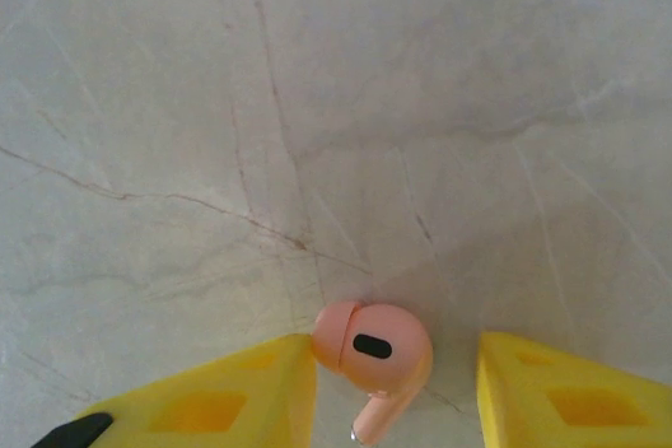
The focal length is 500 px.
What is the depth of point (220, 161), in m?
0.091
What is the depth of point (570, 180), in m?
0.081
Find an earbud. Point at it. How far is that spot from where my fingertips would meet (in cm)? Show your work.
Where the fingertips would meet: at (394, 359), depth ≈ 9.3 cm
Earbud: at (373, 344), depth ≈ 8.8 cm
Forward = object depth - fingertip depth = 8.8 - 9.3 = -0.5 cm
Right of the fingertips ≈ -0.4 cm
Down from the fingertips ≈ -0.4 cm
Total distance = sqrt(forward^2 + right^2 + down^2) = sqrt((-0.5)^2 + (-0.4)^2 + (-0.4)^2) = 0.8 cm
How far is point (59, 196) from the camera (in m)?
0.099
